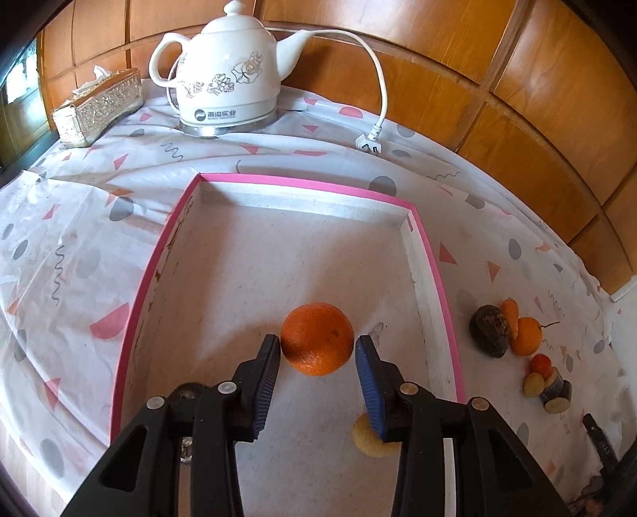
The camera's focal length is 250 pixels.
Query: Which of point x=417, y=84 and point x=141, y=243 is at the front, depth-wise? Tell me briefly.
Result: Looks like point x=141, y=243.
Query: Which of point x=325, y=91 and point x=155, y=162 is at the front, depth-wise? Tell me briefly.
Result: Looks like point x=155, y=162.
Query: Which of point x=340, y=360 and point x=503, y=375 is at the front, depth-wise? Tell me briefly.
Result: Looks like point x=340, y=360.
Query: Give me the range from the camera to point x=144, y=381. Answer in a sentence.
Result: It's roughly 106 millimeters from the lens.
